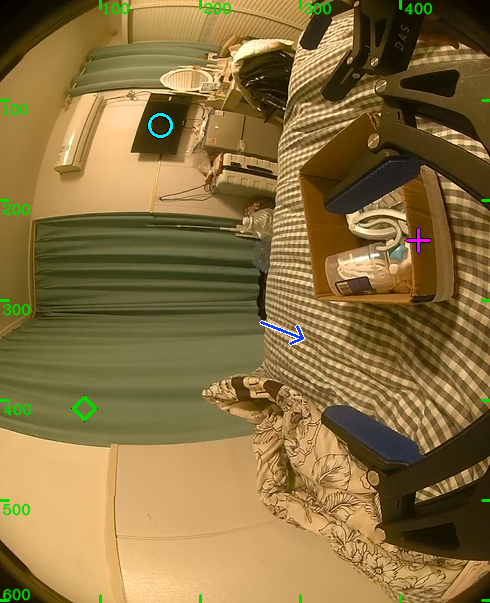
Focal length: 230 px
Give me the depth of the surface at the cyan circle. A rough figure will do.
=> The camera is 147 cm from the surface at the cyan circle.
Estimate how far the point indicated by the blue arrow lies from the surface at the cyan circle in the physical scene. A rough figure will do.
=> It comes to 223 cm.
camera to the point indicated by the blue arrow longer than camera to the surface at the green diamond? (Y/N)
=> N.
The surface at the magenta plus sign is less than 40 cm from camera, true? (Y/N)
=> Y.
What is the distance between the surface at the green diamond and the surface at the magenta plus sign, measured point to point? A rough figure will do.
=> Estimated: 110 cm.
